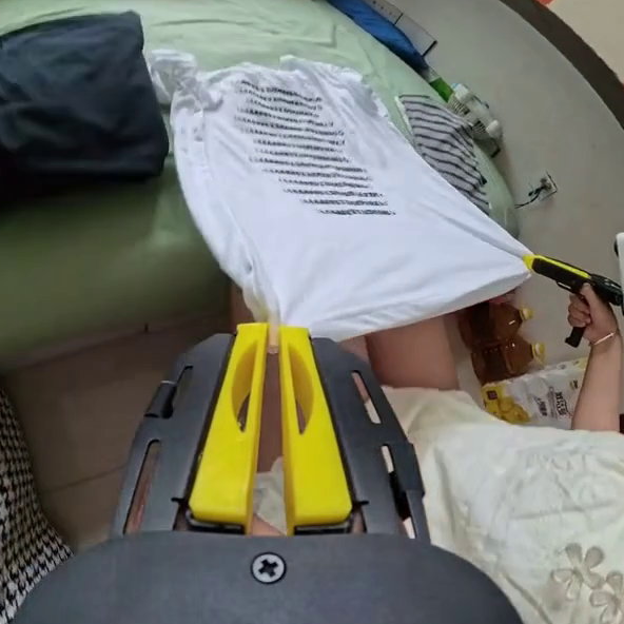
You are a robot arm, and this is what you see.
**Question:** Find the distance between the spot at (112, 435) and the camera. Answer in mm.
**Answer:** Approx. 672 mm

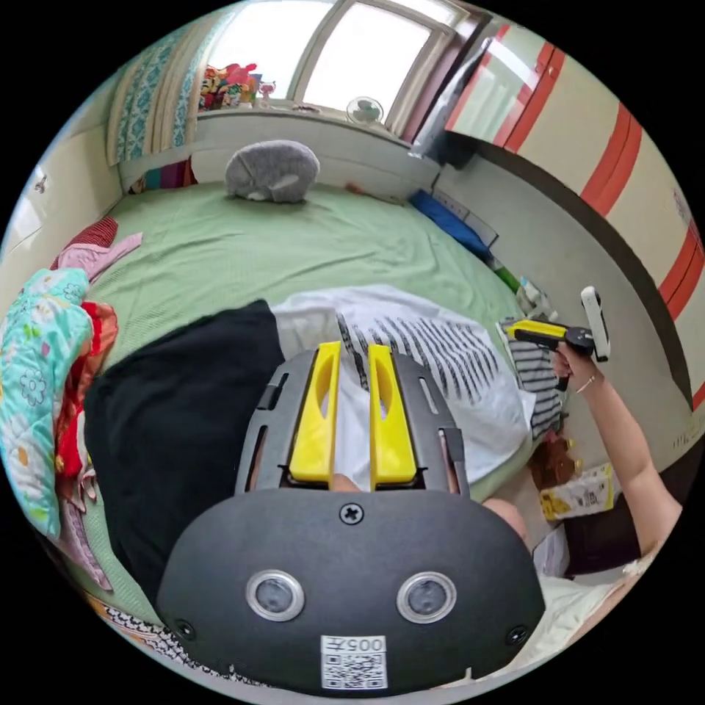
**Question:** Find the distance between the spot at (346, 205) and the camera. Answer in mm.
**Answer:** Approx. 1039 mm

